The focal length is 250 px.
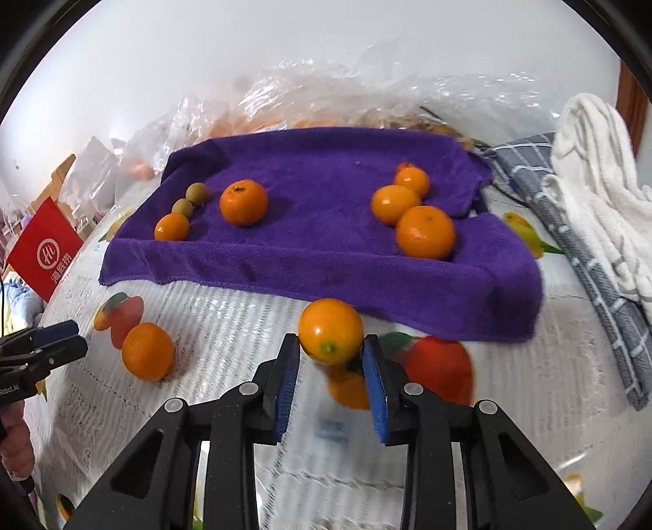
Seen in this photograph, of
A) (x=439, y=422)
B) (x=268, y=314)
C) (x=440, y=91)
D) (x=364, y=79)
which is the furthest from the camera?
(x=364, y=79)

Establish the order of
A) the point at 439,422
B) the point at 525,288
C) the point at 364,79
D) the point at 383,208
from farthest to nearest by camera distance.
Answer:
the point at 364,79, the point at 383,208, the point at 525,288, the point at 439,422

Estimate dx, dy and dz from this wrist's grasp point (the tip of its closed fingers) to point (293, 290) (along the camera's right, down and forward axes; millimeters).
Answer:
(-24, -28, 29)

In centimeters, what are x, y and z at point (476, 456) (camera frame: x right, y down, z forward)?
(4.1, 5.1, 4.9)

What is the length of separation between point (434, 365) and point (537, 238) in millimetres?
171

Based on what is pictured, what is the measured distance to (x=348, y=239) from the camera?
0.19 metres

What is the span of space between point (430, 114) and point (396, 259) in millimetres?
260

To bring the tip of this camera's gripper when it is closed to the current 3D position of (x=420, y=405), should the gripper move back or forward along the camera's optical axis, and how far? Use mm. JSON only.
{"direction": "back", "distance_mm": 61}

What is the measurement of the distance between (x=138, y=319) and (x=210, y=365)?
0.303 feet

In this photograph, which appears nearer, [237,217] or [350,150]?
[237,217]

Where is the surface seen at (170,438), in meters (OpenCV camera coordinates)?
(-0.044, 0.045, 0.048)

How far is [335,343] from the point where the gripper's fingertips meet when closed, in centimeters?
2.9

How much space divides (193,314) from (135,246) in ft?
0.29

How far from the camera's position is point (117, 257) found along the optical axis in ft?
0.60

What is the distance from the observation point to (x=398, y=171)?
221 mm

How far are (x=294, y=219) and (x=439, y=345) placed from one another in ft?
0.49

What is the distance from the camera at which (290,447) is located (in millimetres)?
108

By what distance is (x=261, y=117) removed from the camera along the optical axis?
29.4cm

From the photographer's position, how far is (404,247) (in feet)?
0.52

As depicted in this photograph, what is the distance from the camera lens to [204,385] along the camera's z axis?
0.429ft

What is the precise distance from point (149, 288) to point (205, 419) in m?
0.18

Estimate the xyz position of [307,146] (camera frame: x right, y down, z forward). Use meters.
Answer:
(-0.028, -0.159, 0.278)

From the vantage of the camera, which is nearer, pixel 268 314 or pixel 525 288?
pixel 525 288

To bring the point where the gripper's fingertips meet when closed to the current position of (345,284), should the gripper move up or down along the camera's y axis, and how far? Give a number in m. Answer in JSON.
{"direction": "up", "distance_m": 0.033}

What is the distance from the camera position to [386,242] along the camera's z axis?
18.0cm

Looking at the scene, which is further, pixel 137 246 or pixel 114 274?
pixel 114 274

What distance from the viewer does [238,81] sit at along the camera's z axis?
0.32 metres
